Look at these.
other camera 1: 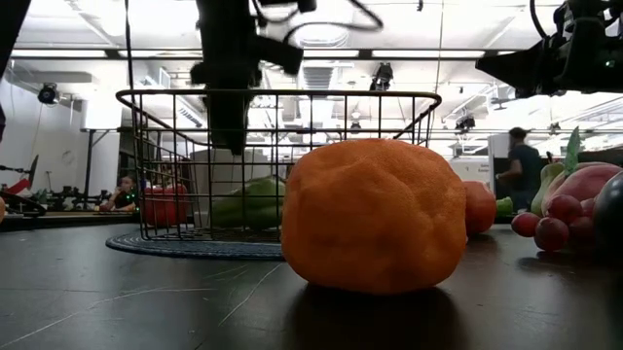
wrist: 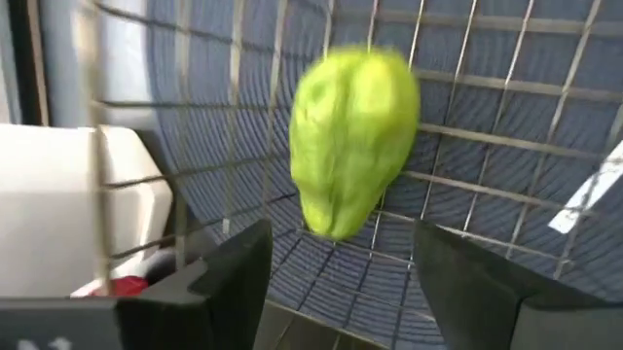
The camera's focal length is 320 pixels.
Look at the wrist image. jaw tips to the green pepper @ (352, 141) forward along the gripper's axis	0.038 metres
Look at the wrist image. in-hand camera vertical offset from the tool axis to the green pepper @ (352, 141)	up: 0.023 metres
